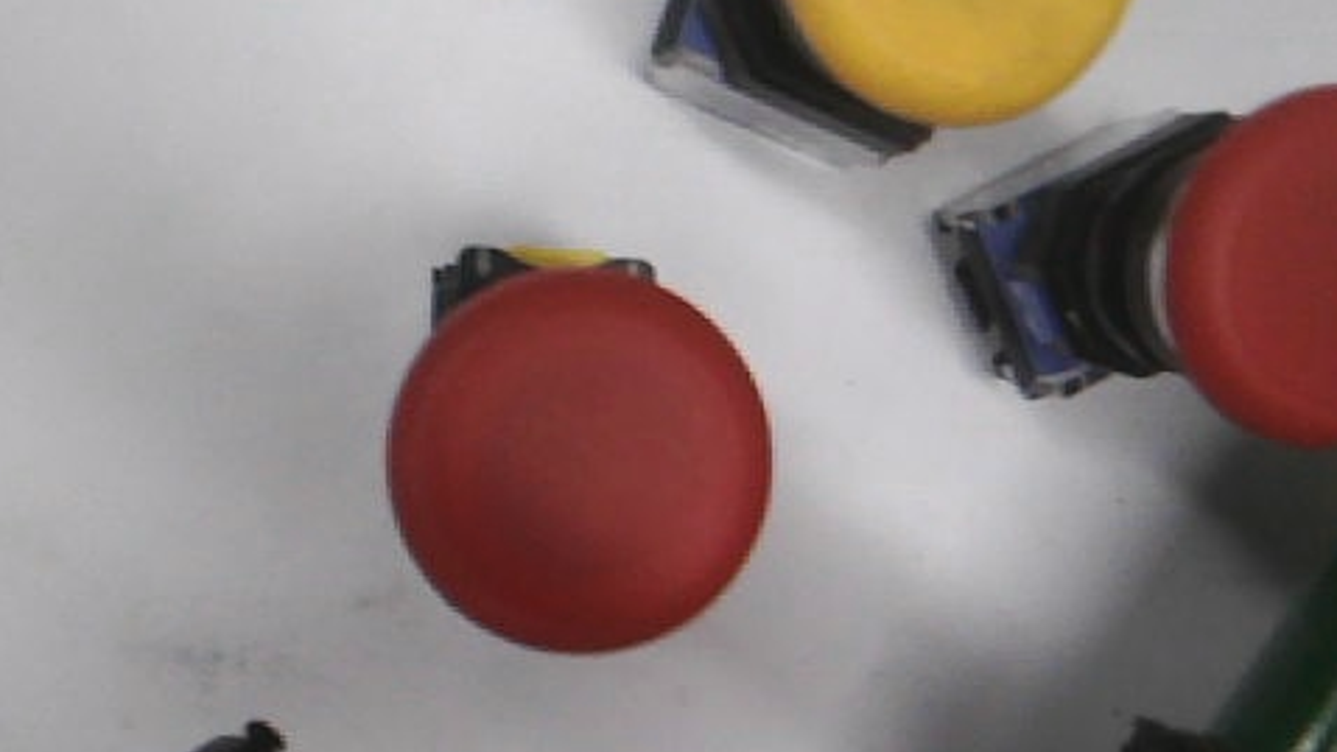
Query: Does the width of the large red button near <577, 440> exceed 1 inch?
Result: Yes.
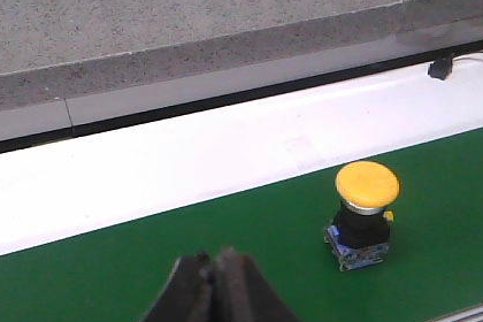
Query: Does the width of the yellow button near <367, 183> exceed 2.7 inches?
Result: No.
